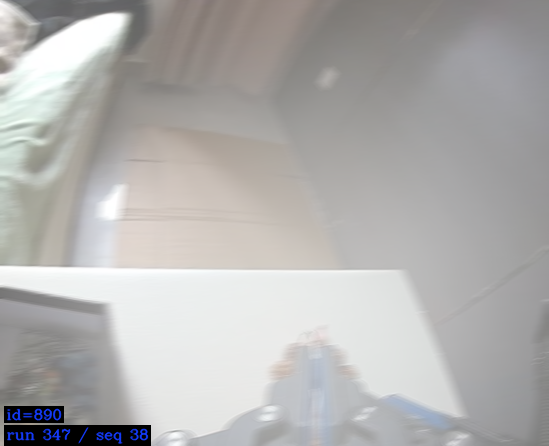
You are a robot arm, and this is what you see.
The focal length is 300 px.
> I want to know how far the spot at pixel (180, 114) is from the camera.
47.5 inches.
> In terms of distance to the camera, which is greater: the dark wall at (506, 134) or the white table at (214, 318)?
The dark wall.
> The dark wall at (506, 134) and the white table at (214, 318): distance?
26.9 inches.
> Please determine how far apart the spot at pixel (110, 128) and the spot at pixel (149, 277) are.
40.8 inches.
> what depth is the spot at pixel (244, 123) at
53.2 inches.
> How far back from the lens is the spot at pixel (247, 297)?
9.5 inches.
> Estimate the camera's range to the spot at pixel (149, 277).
8.6 inches.
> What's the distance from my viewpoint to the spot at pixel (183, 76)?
50.6 inches.
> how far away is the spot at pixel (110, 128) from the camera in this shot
39.2 inches.
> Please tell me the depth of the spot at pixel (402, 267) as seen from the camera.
29.1 inches.
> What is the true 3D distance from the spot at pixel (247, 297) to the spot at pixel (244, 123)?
48.6 inches.
